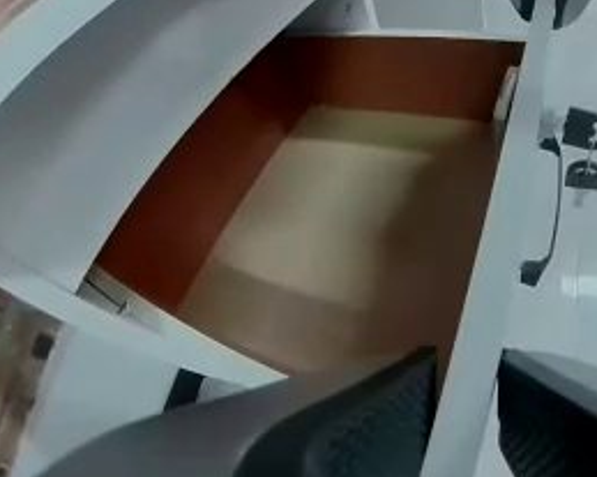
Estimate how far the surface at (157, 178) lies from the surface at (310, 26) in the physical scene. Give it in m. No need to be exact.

0.20

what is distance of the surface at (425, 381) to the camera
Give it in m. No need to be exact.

0.10

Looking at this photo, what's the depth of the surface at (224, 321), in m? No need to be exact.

0.30

